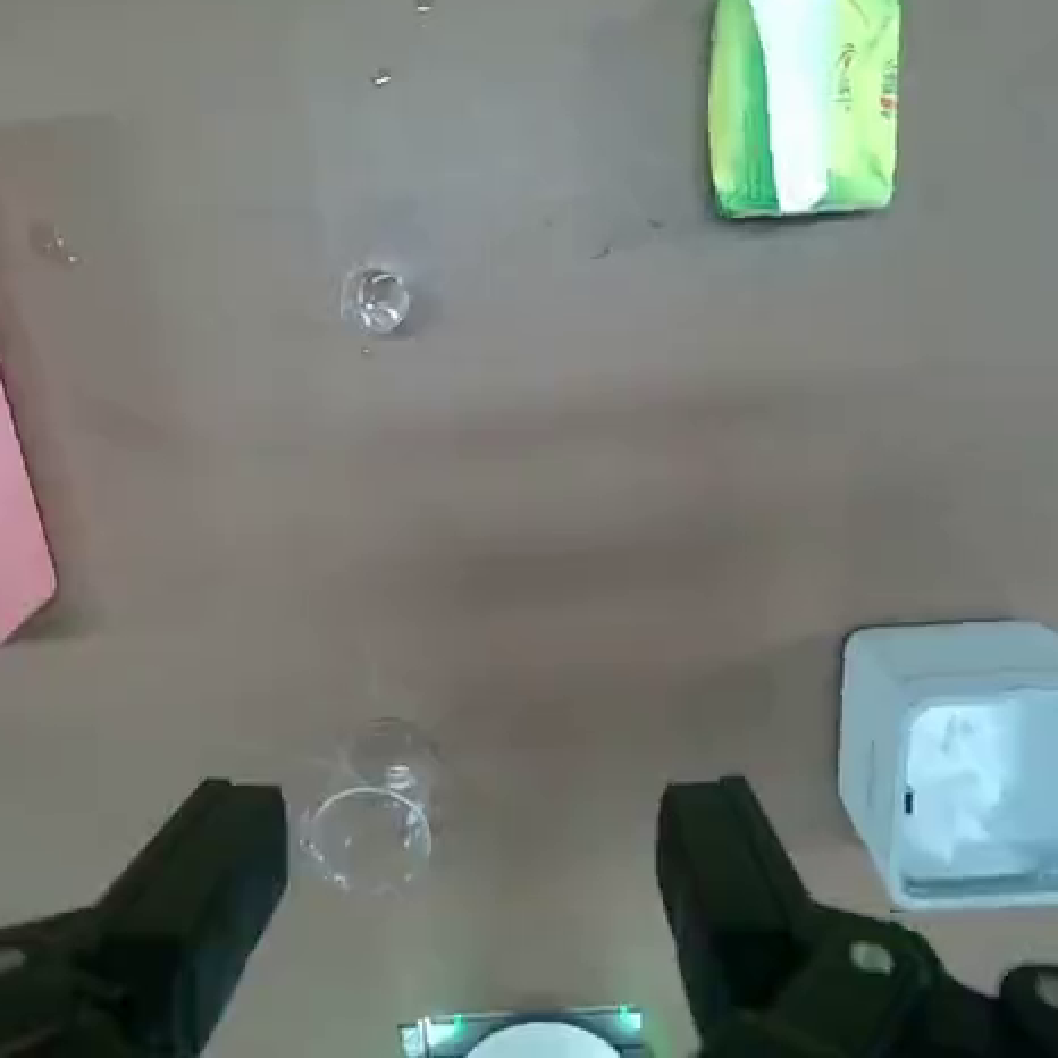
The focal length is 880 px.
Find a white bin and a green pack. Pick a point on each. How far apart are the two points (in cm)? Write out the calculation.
White bin: pixel (1013, 775), depth: about 60.6 cm
Green pack: pixel (807, 37), depth: about 45.8 cm
Gap in the image plane: about 47.1 cm
Depth gap = 60.6 - 45.8 = 14.8 cm
Total distance = sqrt(gap in the image plane^2 + depth gap^2) = sqrt(47.1^2 + 14.8^2) = 49.4 cm
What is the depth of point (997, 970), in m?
0.699
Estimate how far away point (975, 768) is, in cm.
61.4
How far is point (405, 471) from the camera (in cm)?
58.9
